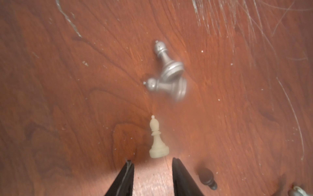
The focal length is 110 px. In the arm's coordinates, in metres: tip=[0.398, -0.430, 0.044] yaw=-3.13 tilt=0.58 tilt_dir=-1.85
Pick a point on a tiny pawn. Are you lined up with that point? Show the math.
Tiny pawn: at (207, 178)
Where the gripper would land: (152, 155)
Offset right in the image ≈ 0.069 m
Offset up in the image ≈ -0.034 m
Image right, in the arm's axes = (cos(yaw), sin(yaw)) = (cos(-3.13), sin(-3.13)) = (-1.000, -0.012)
Image up, in the arm's axes = (-sin(yaw), cos(yaw)) = (0.012, -1.000)
Move = offset right × image right + offset up × image up = 0.069 × (-1.000, -0.012) + (-0.034) × (0.012, -1.000) = (-0.069, 0.033) m
Target = tip + move = (0.398, -0.430) + (-0.069, 0.033) = (0.329, -0.397) m
Distance to move = √((-0.069)² + 0.033²) = 0.076 m
Lined up (within 0.02 m)? 0.076 ≥ 0.02, so no
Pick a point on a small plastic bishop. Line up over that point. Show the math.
Small plastic bishop: at (156, 139)
Where the gripper would land: (152, 155)
Offset right in the image ≈ 0.006 m
Offset up in the image ≈ 0.013 m
Image right, in the arm's axes = (cos(yaw), sin(yaw)) = (cos(-3.13), sin(-3.13)) = (-1.000, -0.012)
Image up, in the arm's axes = (-sin(yaw), cos(yaw)) = (0.012, -1.000)
Move = offset right × image right + offset up × image up = 0.006 × (-1.000, -0.012) + 0.013 × (0.012, -1.000) = (-0.006, -0.013) m
Target = tip + move = (0.398, -0.430) + (-0.006, -0.013) = (0.392, -0.443) m
Distance to move = √((-0.006)² + (-0.013)²) = 0.014 m
Lined up to begin with (within 0.02 m)? 0.014 < 0.02, so yes
